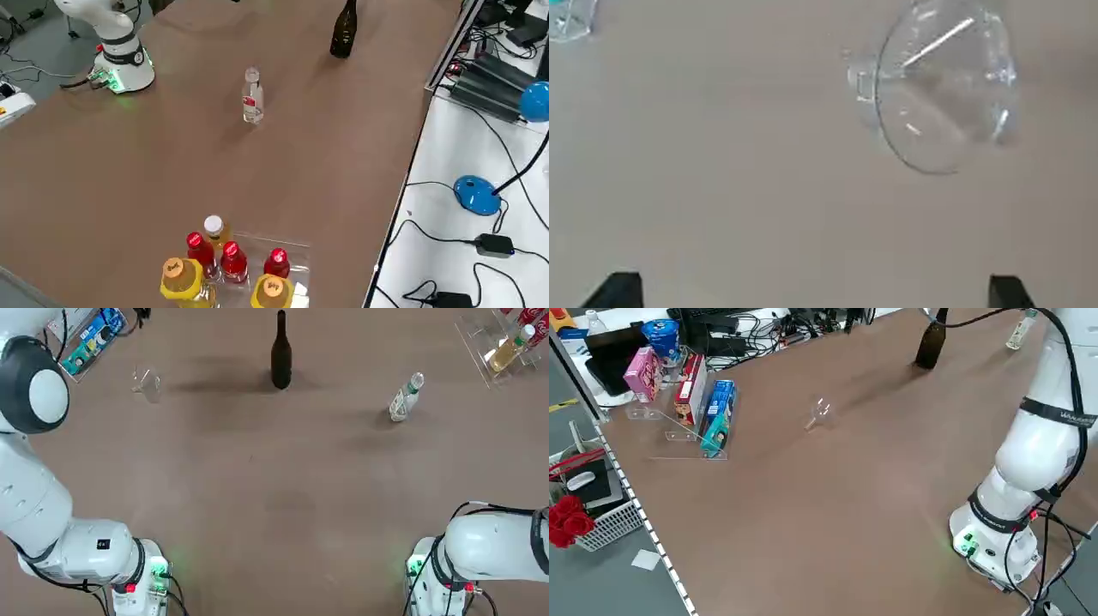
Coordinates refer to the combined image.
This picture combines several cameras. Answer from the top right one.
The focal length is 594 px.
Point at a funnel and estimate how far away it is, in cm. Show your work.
Location: (941, 79)
Endpoints: (905, 14), (992, 144)
Size in pixels = √((992 - 905)² + (144 - 14)²) = 156 px
True size ≈ 11.1 cm
Depth = focal length × true size / size in pixels = 594 × 11.1 / 156 = 42.3 cm
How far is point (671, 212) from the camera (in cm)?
57.9
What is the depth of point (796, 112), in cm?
47.9
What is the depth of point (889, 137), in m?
0.45
